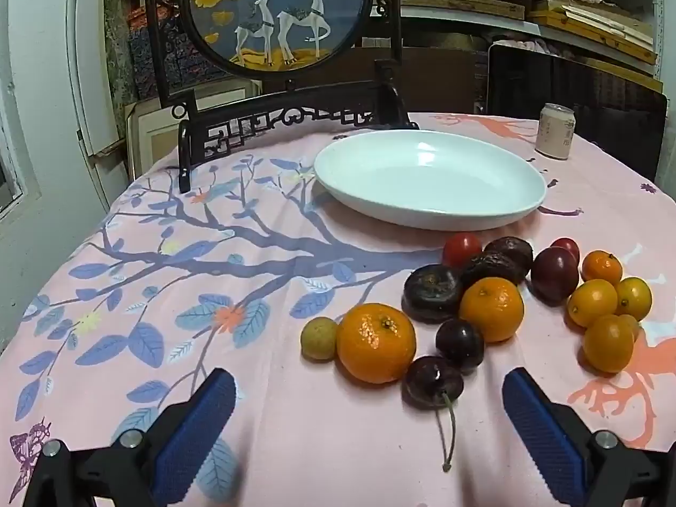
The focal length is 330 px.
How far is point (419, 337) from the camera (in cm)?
20.5
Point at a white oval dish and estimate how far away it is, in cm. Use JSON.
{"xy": [422, 179], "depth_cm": 37.2}
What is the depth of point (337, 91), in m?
0.488
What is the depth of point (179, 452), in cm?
6.8
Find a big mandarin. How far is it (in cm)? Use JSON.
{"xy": [374, 333], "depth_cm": 16.8}
